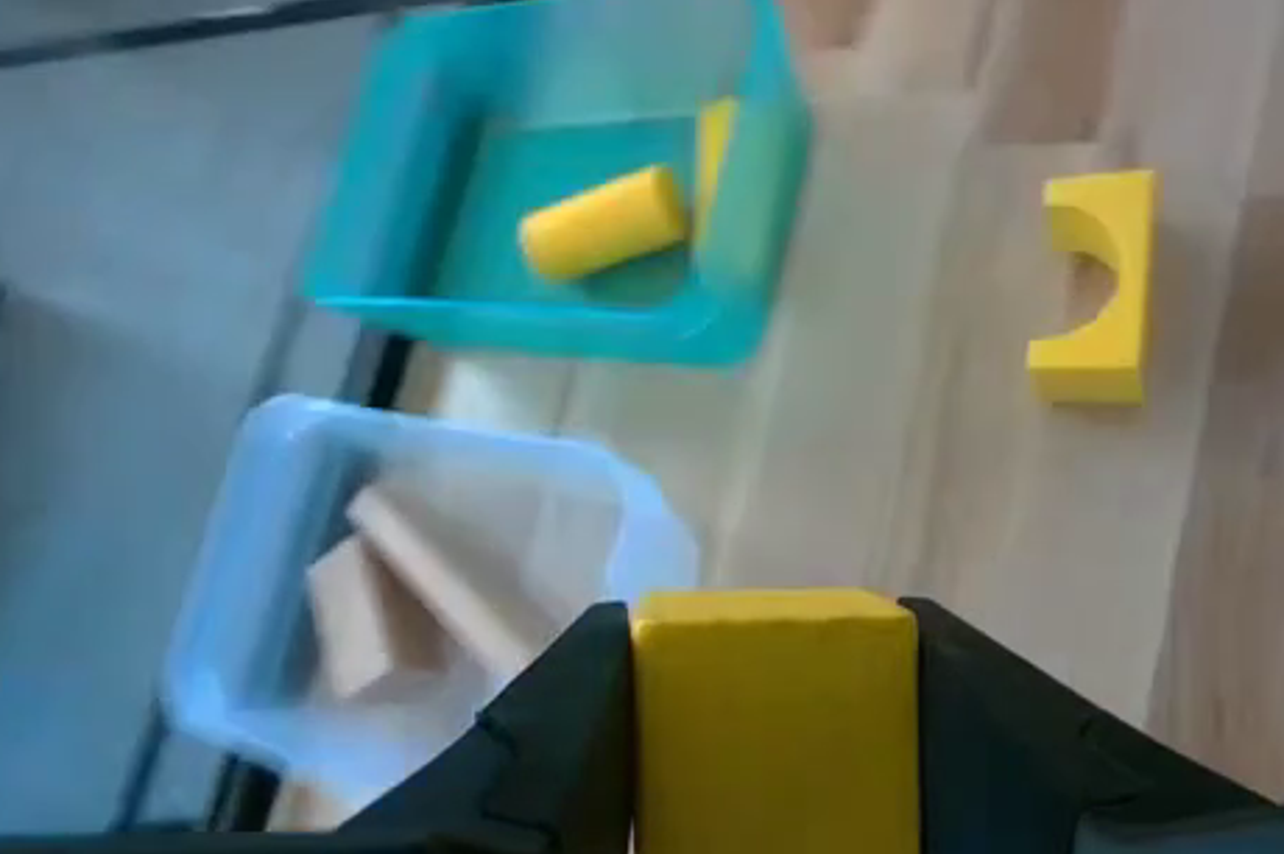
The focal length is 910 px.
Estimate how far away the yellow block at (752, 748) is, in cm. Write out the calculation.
Real size ≈ 2.8 cm
Edges: (638, 750), (918, 746)
Apparent size = √((918 - 638)² + (750 - 746)²) = 280 px
Distance from the camera = focal length × real size / apparent size = 910 × 2.8 / 280 = 9.1 cm
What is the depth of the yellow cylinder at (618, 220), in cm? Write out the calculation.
Real size ≈ 6.4 cm
Edges: (527, 252), (680, 199)
Apparent size = √((680 - 527)² + (252 - 199)²) = 162 px
Distance from the camera = focal length × real size / apparent size = 910 × 6.4 / 162 = 36.0 cm
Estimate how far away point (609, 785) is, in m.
0.082
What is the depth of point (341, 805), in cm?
37.1
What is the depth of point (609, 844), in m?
0.084
